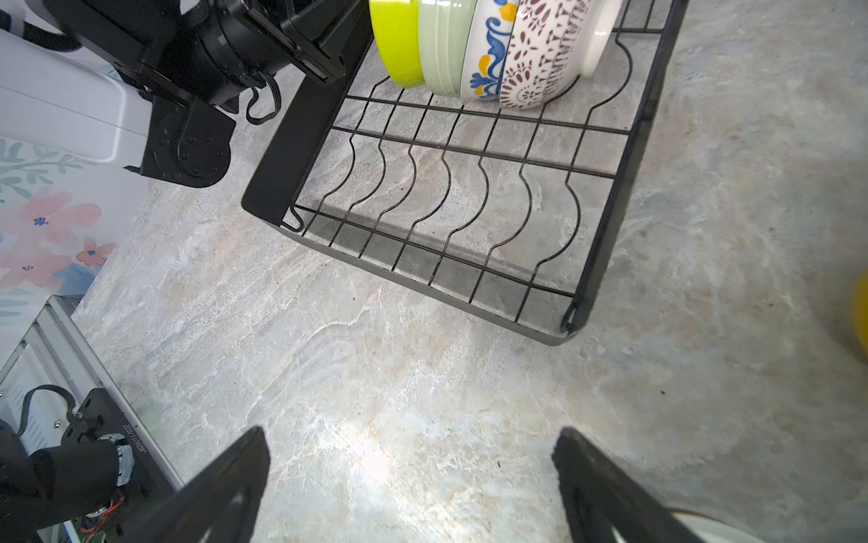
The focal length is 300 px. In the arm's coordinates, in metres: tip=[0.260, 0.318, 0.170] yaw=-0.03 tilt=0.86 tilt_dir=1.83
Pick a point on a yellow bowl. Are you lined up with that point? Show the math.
Yellow bowl: at (408, 66)
Where the gripper would land if lowered vertically: (480, 413)
Error right in the image ≈ -0.028 m
Error up in the image ≈ 0.236 m
Image right, in the arm's axes = (cos(yaw), sin(yaw)) = (cos(-0.03), sin(-0.03)) = (1.000, -0.030)
Image up, in the arm's axes = (-sin(yaw), cos(yaw)) = (0.030, 1.000)
Move = error right * image right + error up * image up = -0.028 * (1.000, -0.030) + 0.236 * (0.030, 1.000) = (-0.021, 0.237) m
New position = tip + move = (0.260, 0.318) + (-0.021, 0.237) = (0.239, 0.555) m
Distance to move = sqrt((-0.021)^2 + 0.237^2) = 0.238 m
Lined up (within 0.02 m)? 0.238 >= 0.02, so no
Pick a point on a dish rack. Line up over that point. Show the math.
Dish rack: at (471, 200)
Where the gripper would land if lowered vertically: (480, 413)
Error right in the image ≈ 0.005 m, ignoring height (the point only appears left of the landing spot because of the viewpoint)
Error up in the image ≈ 0.168 m
Image right, in the arm's axes = (cos(yaw), sin(yaw)) = (cos(-0.03), sin(-0.03)) = (1.000, -0.030)
Image up, in the arm's axes = (-sin(yaw), cos(yaw)) = (0.030, 1.000)
Move = error right * image right + error up * image up = 0.005 * (1.000, -0.030) + 0.168 * (0.030, 1.000) = (0.010, 0.168) m
New position = tip + move = (0.260, 0.318) + (0.010, 0.168) = (0.270, 0.486) m
Distance to move = sqrt(0.010^2 + 0.168^2) = 0.168 m
Lined up before moving (within 0.02 m)? 0.168 >= 0.02, so no
